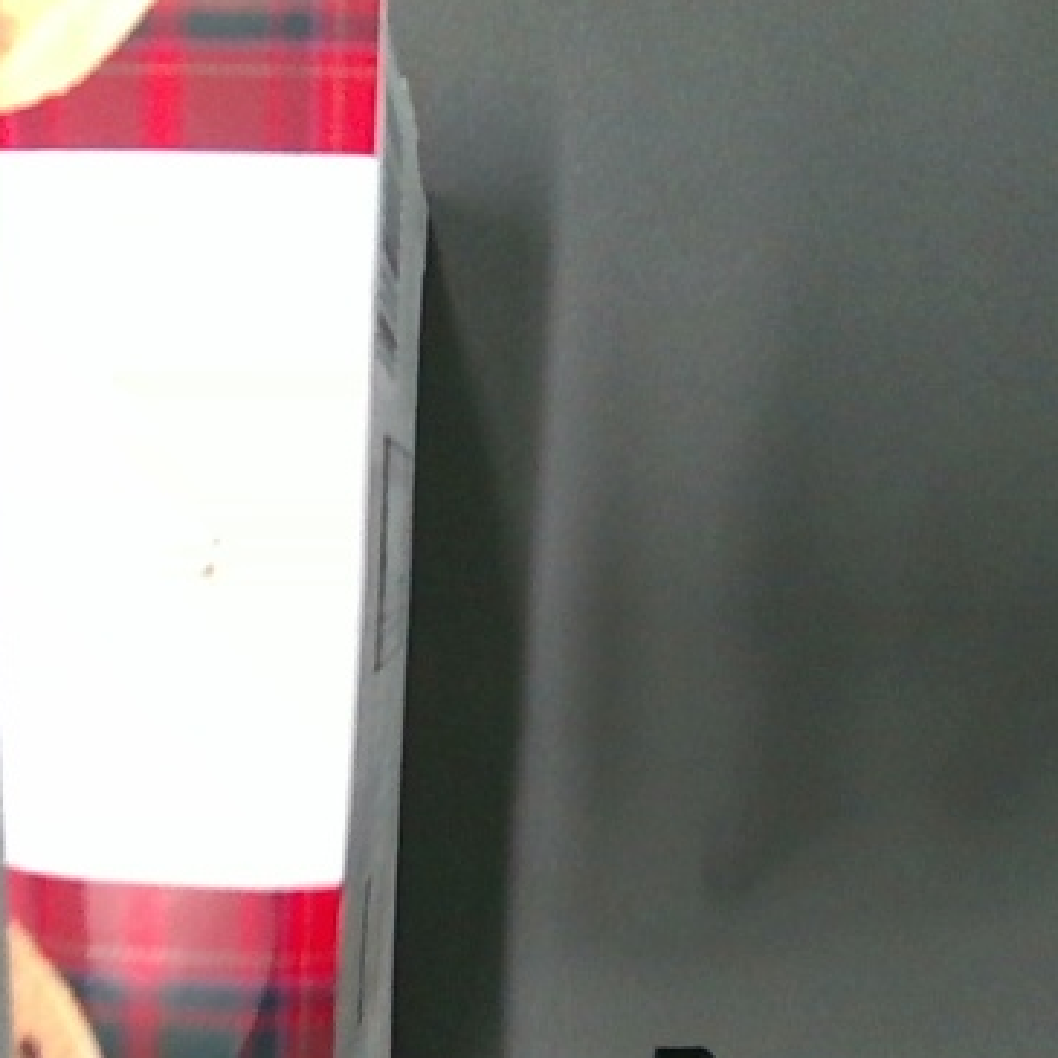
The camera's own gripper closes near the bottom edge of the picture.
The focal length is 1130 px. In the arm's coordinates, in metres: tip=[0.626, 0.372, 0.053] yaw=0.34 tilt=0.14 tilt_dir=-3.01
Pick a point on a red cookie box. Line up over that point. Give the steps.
Red cookie box: pixel (192, 563)
Where the gripper would land: (316, 1053)
Gap right in the image ≈ -0.003 m
Gap up in the image ≈ 0.072 m
Image right, in the arm's axes = (cos(yaw), sin(yaw)) = (cos(0.34), sin(0.34)) = (0.943, 0.333)
Image up, in the arm's axes = (-sin(yaw), cos(yaw)) = (-0.333, 0.943)
Move = gap right · image right + gap up · image up = -0.003 · (0.943, 0.333) + 0.072 · (-0.333, 0.943) = (-0.027, 0.067) m
Target = tip + move = (0.626, 0.372) + (-0.027, 0.067) = (0.599, 0.439) m
Distance to move = √((-0.027)² + 0.067²) = 0.072 m
Lined up before the move (within 0.02 m)? 0.072 ≥ 0.02, so no
